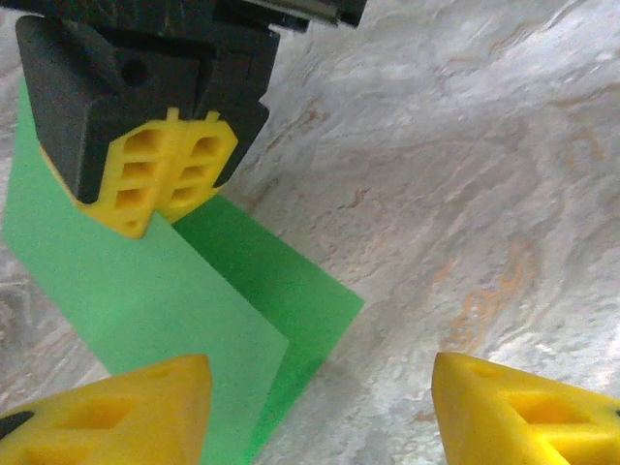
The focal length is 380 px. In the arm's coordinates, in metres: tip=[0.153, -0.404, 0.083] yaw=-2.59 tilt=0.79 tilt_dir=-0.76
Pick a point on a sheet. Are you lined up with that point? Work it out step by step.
Sheet: at (165, 291)
Going straight down, the gripper lands at: (358, 368)
Offset right in the picture ≈ -0.059 m
Offset up in the picture ≈ 0.026 m
Picture right, in the arm's axes = (cos(yaw), sin(yaw)) = (cos(-2.59), sin(-2.59)) = (-0.852, -0.524)
Picture up, in the arm's axes = (-sin(yaw), cos(yaw)) = (0.524, -0.852)
Move = offset right × picture right + offset up × picture up = -0.059 × (-0.852, -0.524) + 0.026 × (0.524, -0.852) = (0.064, 0.009) m
Goal = tip + move = (0.153, -0.404) + (0.064, 0.009) = (0.217, -0.395) m
Distance to move = √(0.064² + 0.009²) = 0.065 m
Lined up (within 0.02 m)? 0.065 ≥ 0.02, so no
